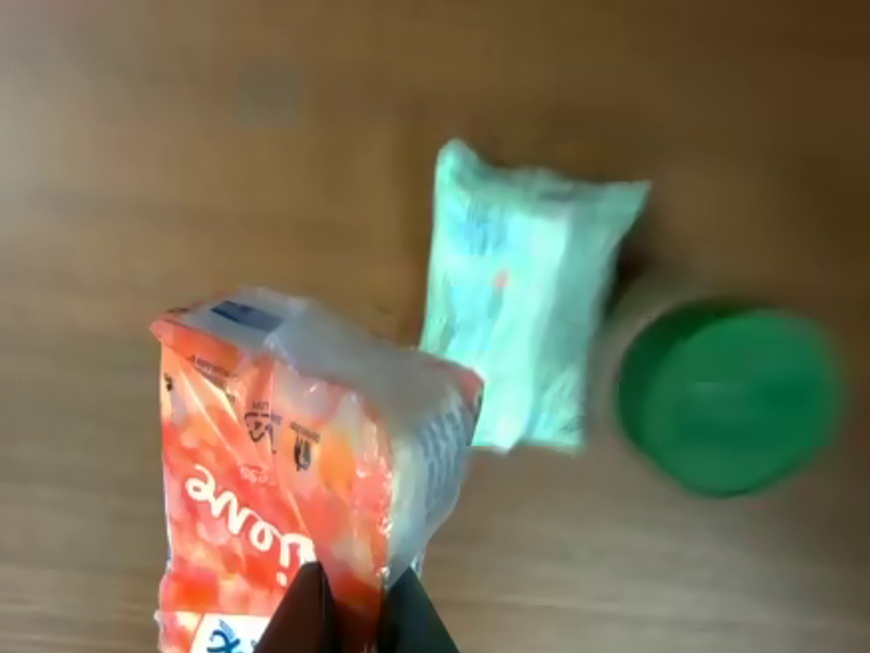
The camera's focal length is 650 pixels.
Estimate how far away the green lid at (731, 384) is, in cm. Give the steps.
Real size: about 6.6 cm
Endpoints: (731, 301), (731, 494)
Apparent size = 494 - 301 = 193 px
Depth = focal length * real size / apparent size = 650 * 6.6 / 193 = 22.2 cm
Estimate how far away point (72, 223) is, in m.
0.280
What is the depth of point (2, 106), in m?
0.266
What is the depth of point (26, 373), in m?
0.298
